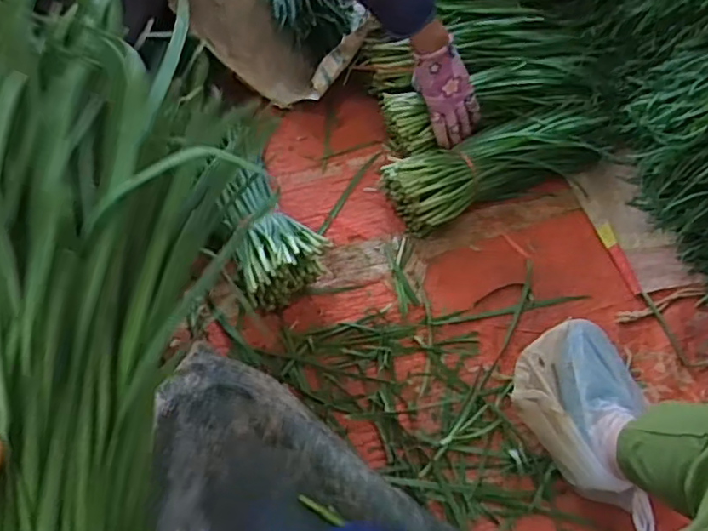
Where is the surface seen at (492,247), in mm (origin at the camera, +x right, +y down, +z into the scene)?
(222, -29, 986)

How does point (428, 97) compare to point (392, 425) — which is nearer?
point (392, 425)

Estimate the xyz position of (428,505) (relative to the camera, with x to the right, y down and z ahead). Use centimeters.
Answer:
(9.7, 31.2, 80.1)

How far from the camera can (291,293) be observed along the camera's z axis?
89.9cm

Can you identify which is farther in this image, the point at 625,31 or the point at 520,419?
the point at 625,31

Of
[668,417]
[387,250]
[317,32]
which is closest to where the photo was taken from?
[668,417]

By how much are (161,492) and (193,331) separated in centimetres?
49.6

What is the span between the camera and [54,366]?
11.18 inches

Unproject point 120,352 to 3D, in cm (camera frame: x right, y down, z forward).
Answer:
(-11.8, 4.4, 31.0)

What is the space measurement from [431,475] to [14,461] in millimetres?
623

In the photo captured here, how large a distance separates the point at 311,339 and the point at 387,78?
496mm

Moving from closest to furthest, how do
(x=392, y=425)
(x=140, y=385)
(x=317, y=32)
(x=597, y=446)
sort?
(x=140, y=385) → (x=597, y=446) → (x=392, y=425) → (x=317, y=32)

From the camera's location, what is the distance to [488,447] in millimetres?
832

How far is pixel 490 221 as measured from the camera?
3.326 ft

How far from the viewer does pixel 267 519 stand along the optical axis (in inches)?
16.81

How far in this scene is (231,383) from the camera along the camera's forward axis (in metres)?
0.47

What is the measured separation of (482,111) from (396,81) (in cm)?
16.1

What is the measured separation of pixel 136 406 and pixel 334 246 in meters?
0.70

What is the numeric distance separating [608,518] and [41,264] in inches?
29.69

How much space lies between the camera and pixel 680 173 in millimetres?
955

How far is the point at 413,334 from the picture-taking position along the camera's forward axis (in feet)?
3.00

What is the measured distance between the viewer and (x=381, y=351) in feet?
2.94

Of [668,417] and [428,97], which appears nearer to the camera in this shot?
[668,417]
